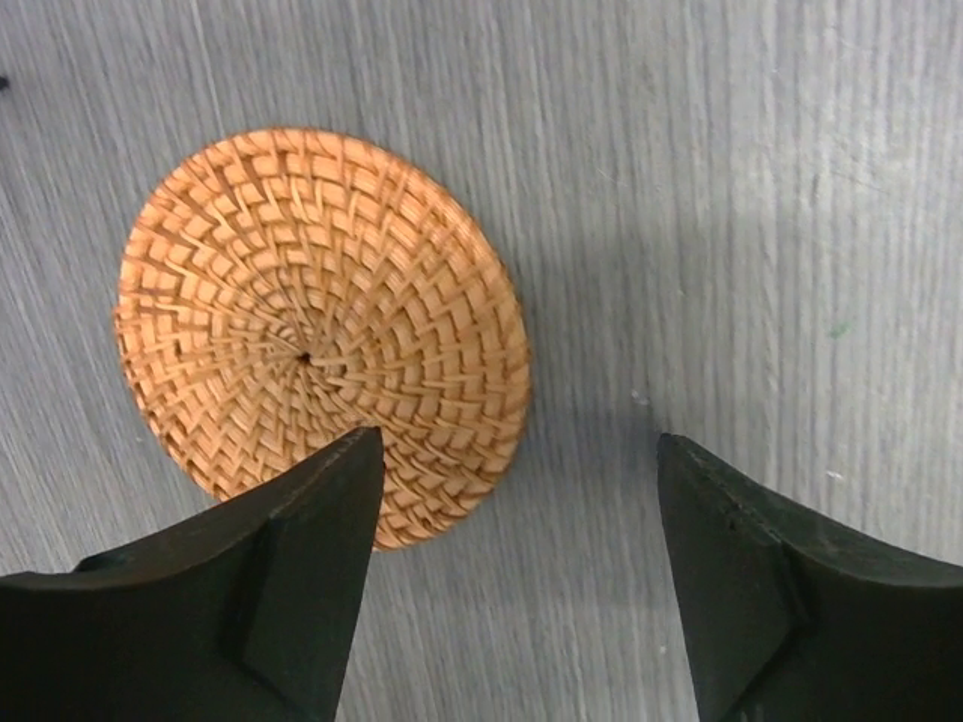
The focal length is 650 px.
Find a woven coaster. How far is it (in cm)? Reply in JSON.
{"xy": [319, 312], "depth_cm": 15.5}
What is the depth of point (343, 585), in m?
0.12
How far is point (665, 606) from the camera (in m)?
0.17
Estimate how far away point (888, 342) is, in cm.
13.7
